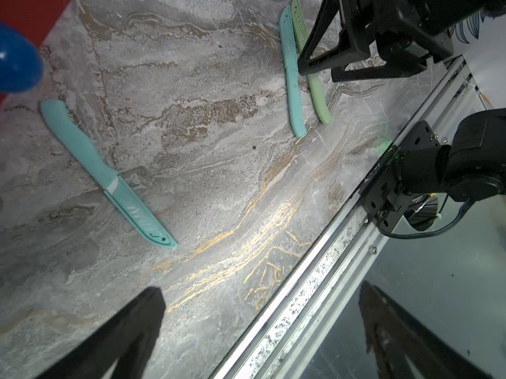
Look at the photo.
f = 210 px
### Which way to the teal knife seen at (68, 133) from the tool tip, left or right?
Left.

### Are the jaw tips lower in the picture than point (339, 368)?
No.

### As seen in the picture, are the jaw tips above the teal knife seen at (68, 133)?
No.

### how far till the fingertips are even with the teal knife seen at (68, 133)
Approximately 0.129m.

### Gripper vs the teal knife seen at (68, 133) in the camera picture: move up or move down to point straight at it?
Up.

